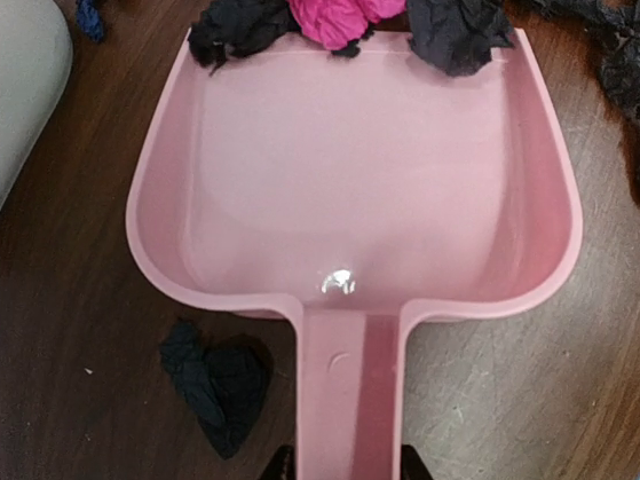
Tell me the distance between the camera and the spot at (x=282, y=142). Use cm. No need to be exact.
14 cm.

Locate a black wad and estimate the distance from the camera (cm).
(x=219, y=380), 14 cm

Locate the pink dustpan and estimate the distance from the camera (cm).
(x=354, y=195), 14 cm

